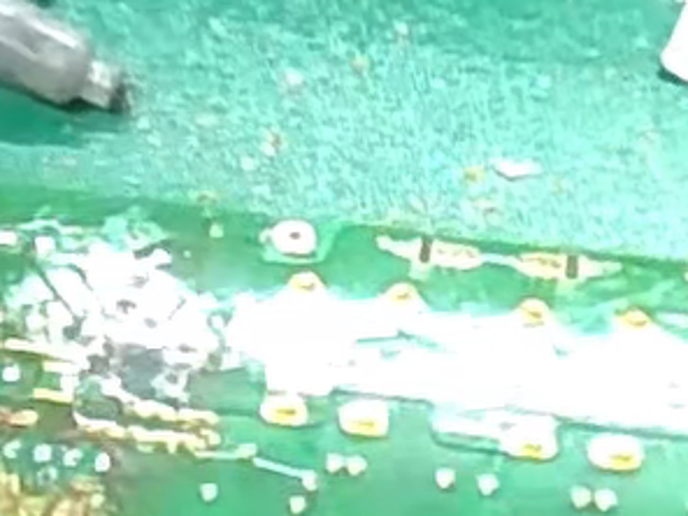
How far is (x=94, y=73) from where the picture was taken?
35.8 cm

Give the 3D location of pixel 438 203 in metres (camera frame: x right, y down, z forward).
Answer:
(0.021, -0.012, 0.348)

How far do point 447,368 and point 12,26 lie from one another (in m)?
0.147

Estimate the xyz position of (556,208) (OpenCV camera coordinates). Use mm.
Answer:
(48, -11, 350)

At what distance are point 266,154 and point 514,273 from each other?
3.70 inches

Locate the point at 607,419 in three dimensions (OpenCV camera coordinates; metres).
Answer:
(0.044, 0.027, 0.258)

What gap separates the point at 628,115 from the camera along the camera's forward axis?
37.2cm

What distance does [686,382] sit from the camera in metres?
0.264

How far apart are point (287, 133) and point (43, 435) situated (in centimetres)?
12.7

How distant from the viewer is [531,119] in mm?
371

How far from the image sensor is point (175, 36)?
38.3 cm

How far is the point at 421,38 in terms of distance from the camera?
38.9cm

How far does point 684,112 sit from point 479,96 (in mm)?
49

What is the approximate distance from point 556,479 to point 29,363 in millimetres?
95

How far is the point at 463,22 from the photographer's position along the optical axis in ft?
1.289

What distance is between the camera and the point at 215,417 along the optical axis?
0.260 m

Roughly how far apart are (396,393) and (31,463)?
6.4 cm

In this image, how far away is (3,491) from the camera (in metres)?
0.248
